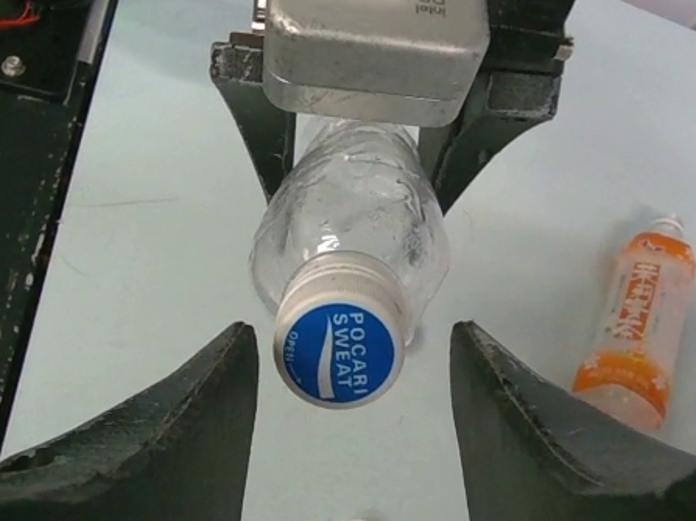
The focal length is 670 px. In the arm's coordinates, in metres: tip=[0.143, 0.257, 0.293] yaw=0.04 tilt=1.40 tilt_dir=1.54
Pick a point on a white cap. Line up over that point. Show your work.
White cap: at (341, 318)
Where the gripper would land: (351, 336)
Gap right in the picture ≈ -0.004 m
Gap up in the picture ≈ 0.002 m
Picture right, in the arm's axes = (cos(yaw), sin(yaw)) = (cos(0.04), sin(0.04)) = (0.999, 0.040)
Picture up, in the arm's axes = (-sin(yaw), cos(yaw)) = (-0.040, 0.999)
Move = gap right × picture right + gap up × picture up = -0.004 × (0.999, 0.040) + 0.002 × (-0.040, 0.999) = (-0.004, 0.002) m
Goal = tip + move = (0.143, 0.257) + (-0.004, 0.002) = (0.139, 0.259) m
Distance to move = √((-0.004)² + 0.002²) = 0.004 m
Already lined up (within 0.02 m)? 0.004 < 0.02, so yes
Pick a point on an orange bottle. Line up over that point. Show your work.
Orange bottle: at (626, 372)
Where the gripper would land: (351, 336)
Gap right in the picture ≈ 0.304 m
Gap up in the picture ≈ 0.099 m, after correcting for the viewing angle (in raw pixels, the point is below the landing spot)
Picture right, in the arm's axes = (cos(yaw), sin(yaw)) = (cos(0.04), sin(0.04)) = (0.999, 0.040)
Picture up, in the arm's axes = (-sin(yaw), cos(yaw)) = (-0.040, 0.999)
Move = gap right × picture right + gap up × picture up = 0.304 × (0.999, 0.040) + 0.099 × (-0.040, 0.999) = (0.300, 0.111) m
Goal = tip + move = (0.143, 0.257) + (0.300, 0.111) = (0.443, 0.368) m
Distance to move = √(0.300² + 0.111²) = 0.320 m
Already lined up (within 0.02 m)? 0.320 ≥ 0.02, so no
